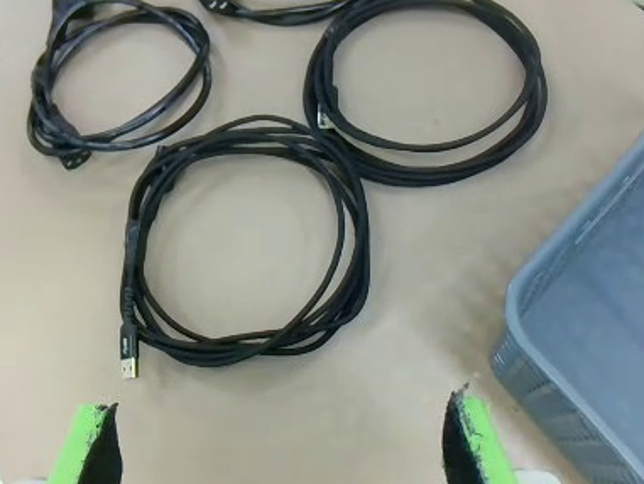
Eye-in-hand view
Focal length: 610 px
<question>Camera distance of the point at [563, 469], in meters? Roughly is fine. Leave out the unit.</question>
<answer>0.33</answer>
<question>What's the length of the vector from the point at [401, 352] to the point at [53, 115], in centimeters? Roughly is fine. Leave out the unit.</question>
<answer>31</answer>
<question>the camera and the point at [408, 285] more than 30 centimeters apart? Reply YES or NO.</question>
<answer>YES</answer>
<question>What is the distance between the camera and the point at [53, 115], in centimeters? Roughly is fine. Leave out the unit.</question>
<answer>43</answer>
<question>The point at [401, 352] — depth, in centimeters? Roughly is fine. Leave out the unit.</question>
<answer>36</answer>
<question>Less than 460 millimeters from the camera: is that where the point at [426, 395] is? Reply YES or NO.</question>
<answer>YES</answer>
